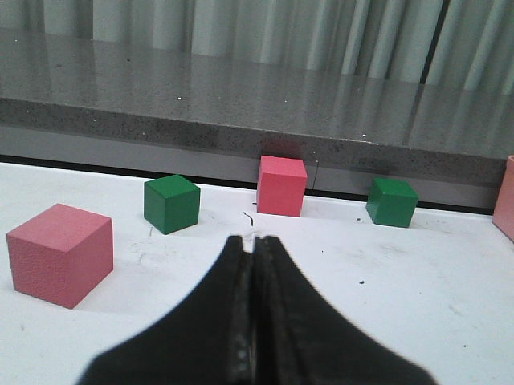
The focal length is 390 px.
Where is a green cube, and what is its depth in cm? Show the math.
Pixel: (172, 198)
Endpoints: (171, 176), (171, 231)
Size in the image = 231 - 176 = 55 px
Real size ≈ 6.8 cm
Distance from the camera = focal length · real size / size in the image = 390 · 6.8 / 55 = 48.2 cm
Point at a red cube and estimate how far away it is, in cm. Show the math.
Pixel: (283, 176)
Endpoints: (278, 214), (285, 158)
Size in the image = √((285 - 278)² + (214 - 158)²) = 56 px
Real size ≈ 7.9 cm
Distance from the camera = focal length · real size / size in the image = 390 · 7.9 / 56 = 55.0 cm
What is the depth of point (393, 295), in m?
0.41
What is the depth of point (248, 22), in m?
1.14
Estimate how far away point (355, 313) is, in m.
0.38
